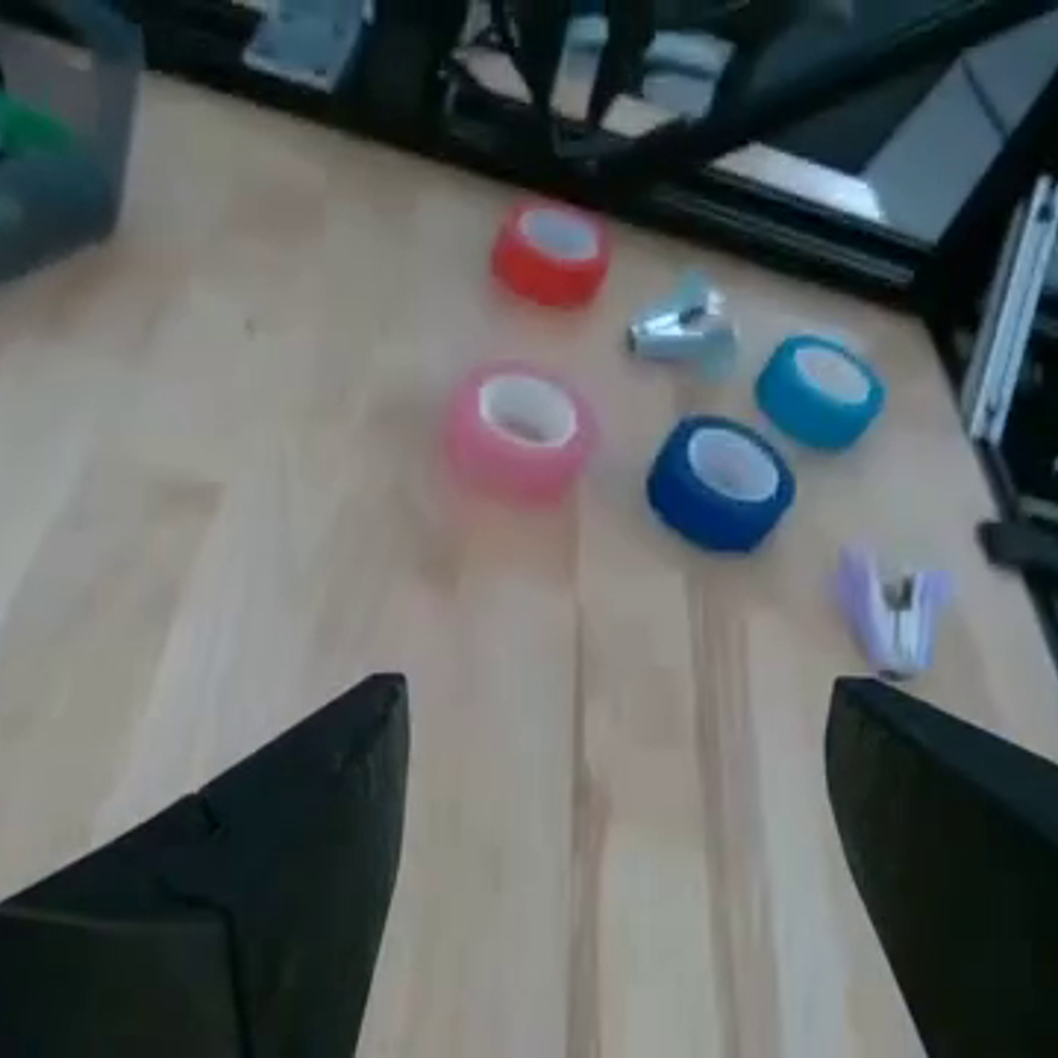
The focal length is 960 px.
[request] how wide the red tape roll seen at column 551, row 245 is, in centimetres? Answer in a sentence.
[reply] Side to side, the width of the red tape roll seen at column 551, row 245 is about 5.5 centimetres.
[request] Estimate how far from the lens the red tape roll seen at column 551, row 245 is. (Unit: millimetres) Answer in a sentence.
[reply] Along the camera's viewing axis, the red tape roll seen at column 551, row 245 is 485 millimetres out.
